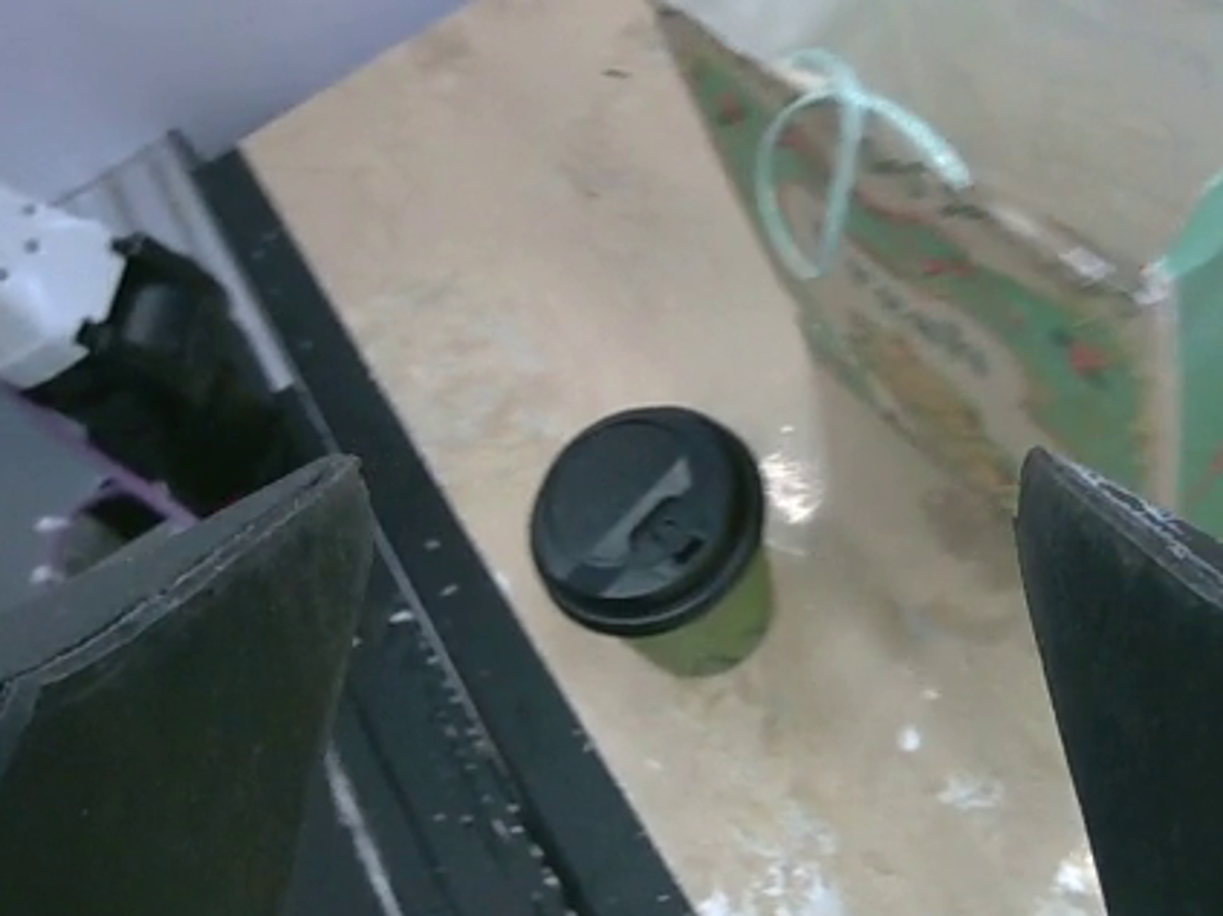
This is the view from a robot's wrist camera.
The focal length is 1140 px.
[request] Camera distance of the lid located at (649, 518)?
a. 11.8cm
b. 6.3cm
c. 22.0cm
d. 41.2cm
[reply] d. 41.2cm
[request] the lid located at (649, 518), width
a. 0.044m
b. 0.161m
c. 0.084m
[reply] c. 0.084m
